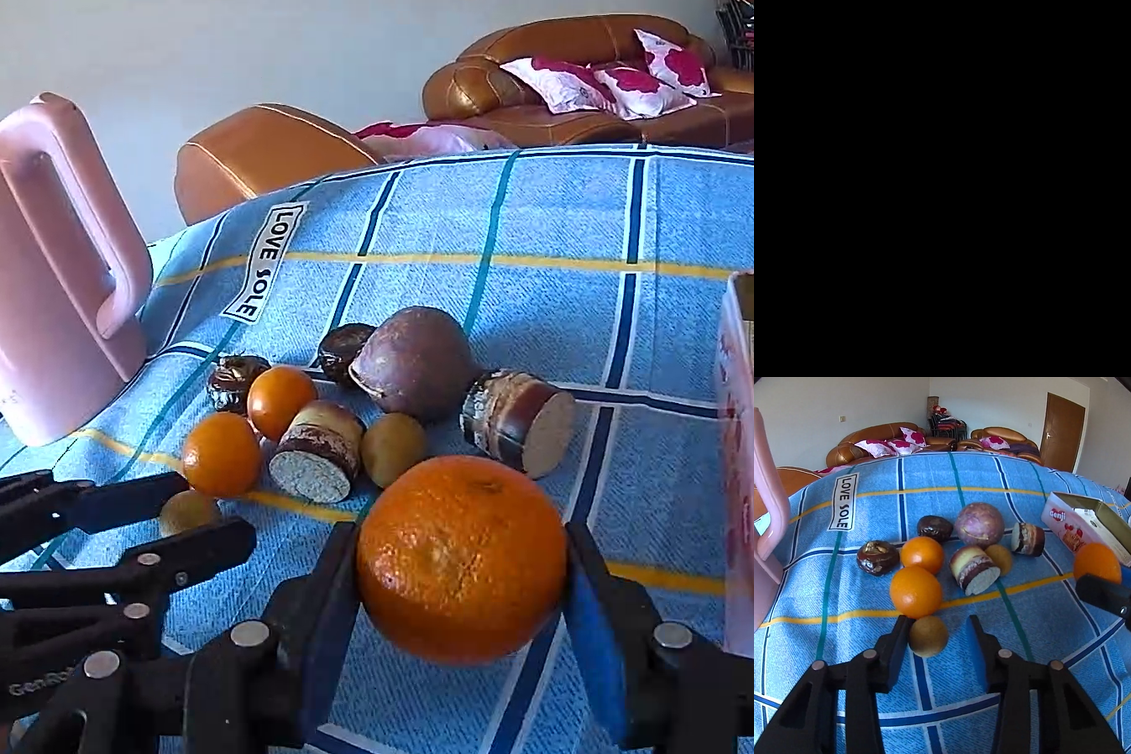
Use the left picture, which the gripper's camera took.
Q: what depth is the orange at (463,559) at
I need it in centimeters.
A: 9.5
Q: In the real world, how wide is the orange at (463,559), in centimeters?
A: 4.4
